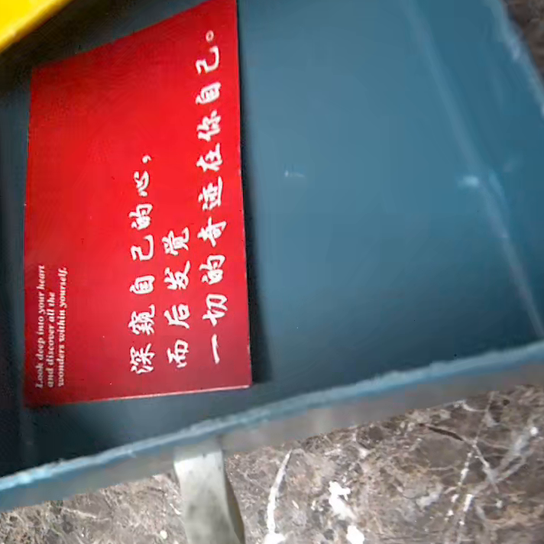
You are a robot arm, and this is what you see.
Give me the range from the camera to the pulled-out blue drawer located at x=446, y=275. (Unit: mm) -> In camera coordinates, the pulled-out blue drawer located at x=446, y=275 has a depth of 143 millimetres.
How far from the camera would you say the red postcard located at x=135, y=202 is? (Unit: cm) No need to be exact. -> From where the picture was taken, the red postcard located at x=135, y=202 is about 20 centimetres away.
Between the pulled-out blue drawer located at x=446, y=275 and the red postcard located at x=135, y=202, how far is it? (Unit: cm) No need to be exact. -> A string stretched from the red postcard located at x=135, y=202 to the pulled-out blue drawer located at x=446, y=275 would measure 11 centimetres.
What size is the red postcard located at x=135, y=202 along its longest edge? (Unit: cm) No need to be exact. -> Measured along its longest side, the red postcard located at x=135, y=202 is about 14 centimetres.
